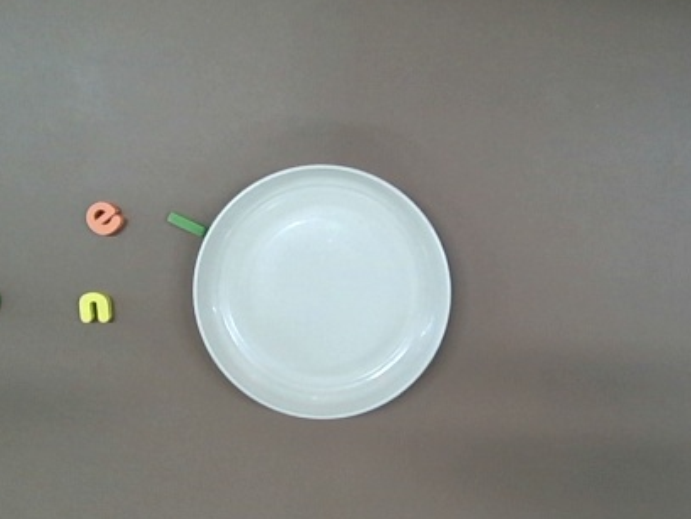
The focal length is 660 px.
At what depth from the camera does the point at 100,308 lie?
532 millimetres

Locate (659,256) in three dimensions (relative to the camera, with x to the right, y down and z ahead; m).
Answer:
(0.255, -0.003, 0.522)

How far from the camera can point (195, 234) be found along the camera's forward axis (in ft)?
1.739

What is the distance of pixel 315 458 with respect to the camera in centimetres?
54.0

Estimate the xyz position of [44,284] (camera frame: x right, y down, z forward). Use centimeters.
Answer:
(-24.3, 2.1, 53.6)

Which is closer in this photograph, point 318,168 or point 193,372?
point 318,168

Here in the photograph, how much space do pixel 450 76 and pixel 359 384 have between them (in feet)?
0.829

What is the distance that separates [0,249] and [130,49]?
19.0 cm

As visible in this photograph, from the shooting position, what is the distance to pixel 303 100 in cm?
52.1

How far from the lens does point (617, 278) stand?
1.719ft

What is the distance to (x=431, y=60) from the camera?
516 mm

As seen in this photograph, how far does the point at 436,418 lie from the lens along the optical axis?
53.5 cm

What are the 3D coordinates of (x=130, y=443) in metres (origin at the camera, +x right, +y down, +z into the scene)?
(-0.180, 0.155, 0.544)

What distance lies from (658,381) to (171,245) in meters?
0.415

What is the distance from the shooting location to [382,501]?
0.541 m

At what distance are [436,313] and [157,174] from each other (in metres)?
0.245

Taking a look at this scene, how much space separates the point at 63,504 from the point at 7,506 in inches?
1.89

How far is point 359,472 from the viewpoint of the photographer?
0.540 metres

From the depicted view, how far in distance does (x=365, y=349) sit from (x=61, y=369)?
252 mm
